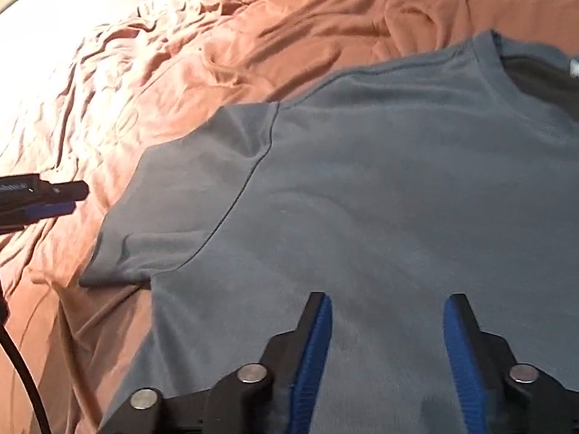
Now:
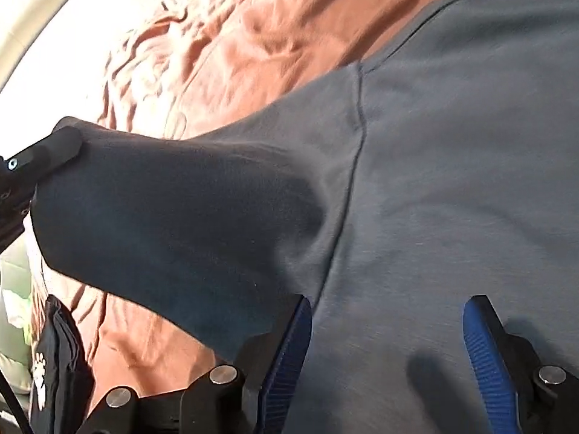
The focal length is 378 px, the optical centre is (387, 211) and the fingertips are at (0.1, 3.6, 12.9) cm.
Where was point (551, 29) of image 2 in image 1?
[398, 100]
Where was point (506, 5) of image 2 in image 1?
[377, 82]
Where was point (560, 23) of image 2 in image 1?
[405, 97]
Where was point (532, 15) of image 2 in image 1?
[390, 90]
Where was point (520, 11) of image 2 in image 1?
[384, 87]
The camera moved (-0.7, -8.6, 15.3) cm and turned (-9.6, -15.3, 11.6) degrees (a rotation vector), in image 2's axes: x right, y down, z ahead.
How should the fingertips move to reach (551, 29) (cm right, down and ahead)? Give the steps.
Match in image 1: (398, 100)
Lens distortion: too large to triangulate
Depth by eye ≈ 14.9 cm
Right of the camera ≈ 7.6 cm
Down from the camera ≈ -8.5 cm
From the fingertips = (right, down, depth) - fingertips = (7.6, -8.5, 14.9) - (0.1, 3.6, 12.9) = (7.5, -12.1, 2.0) cm
Is that point where the fingertips would close? no
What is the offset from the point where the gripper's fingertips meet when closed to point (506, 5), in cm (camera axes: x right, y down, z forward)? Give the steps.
Match in image 1: (377, 82)
Lens distortion: too large to triangulate
Depth by eye ≈ 16.9 cm
Right of the camera ≈ 6.2 cm
Down from the camera ≈ -10.8 cm
From the fingertips = (right, down, depth) - fingertips = (6.2, -10.8, 16.9) - (0.1, 3.6, 12.9) = (6.1, -14.4, 4.0) cm
Is that point where the fingertips would close? no
